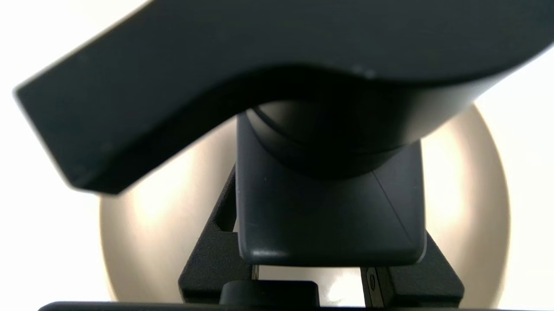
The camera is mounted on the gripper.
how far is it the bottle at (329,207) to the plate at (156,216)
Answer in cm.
14.0 centimetres
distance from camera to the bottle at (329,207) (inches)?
2.8 inches
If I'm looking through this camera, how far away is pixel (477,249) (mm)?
156 millimetres
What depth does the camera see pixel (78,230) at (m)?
0.191 metres
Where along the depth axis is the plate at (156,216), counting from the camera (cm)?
17.6 centimetres
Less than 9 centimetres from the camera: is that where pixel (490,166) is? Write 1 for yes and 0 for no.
0
